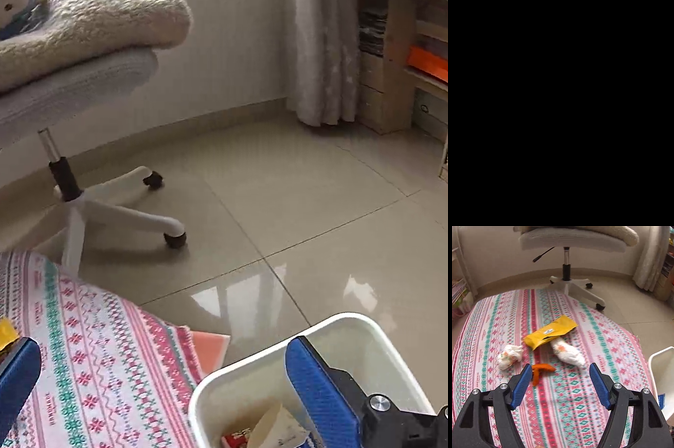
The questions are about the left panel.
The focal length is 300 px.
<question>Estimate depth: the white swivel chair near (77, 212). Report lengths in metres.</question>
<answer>0.715 m from the camera.</answer>
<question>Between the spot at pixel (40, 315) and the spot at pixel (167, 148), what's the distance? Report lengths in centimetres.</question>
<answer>About 101.2 cm.</answer>
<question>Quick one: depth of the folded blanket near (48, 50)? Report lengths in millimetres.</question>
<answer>That's 335 mm.</answer>
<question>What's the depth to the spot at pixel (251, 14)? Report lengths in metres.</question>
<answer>1.075 m.</answer>
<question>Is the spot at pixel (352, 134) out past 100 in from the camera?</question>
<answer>no</answer>
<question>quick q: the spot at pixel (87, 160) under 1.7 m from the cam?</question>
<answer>yes</answer>
